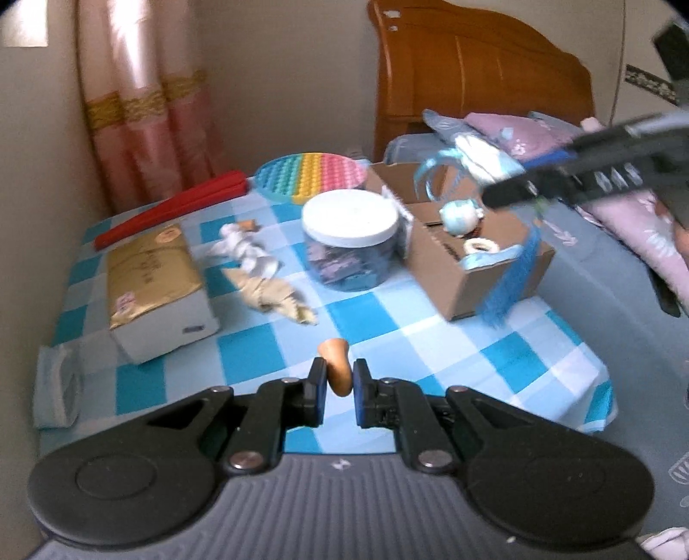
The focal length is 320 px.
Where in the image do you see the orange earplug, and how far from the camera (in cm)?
(337, 366), 14.0 cm

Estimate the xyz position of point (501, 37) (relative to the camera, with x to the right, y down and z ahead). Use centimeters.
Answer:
(74.5, -116.6, 101.1)

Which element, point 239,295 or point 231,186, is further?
point 231,186

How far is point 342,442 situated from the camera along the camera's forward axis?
21.2 centimetres

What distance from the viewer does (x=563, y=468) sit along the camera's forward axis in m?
0.046

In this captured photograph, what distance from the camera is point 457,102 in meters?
1.097

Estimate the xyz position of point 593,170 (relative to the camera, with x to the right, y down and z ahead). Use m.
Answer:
(0.102, -0.048, 0.094)

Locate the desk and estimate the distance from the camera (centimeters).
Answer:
[430, 327], 29.4 centimeters

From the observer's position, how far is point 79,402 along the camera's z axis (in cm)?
21.0

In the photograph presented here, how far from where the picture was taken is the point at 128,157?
50.8 centimetres

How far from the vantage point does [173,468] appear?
0.050m

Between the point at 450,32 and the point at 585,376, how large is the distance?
133.7 centimetres

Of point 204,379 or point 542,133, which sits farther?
point 542,133

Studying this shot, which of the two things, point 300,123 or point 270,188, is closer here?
point 270,188

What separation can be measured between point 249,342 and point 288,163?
1.293 feet

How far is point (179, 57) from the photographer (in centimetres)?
45.5

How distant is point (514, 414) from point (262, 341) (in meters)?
0.238

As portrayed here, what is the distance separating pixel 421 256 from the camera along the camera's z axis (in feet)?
1.020

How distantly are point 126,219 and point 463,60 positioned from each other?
1.321 meters
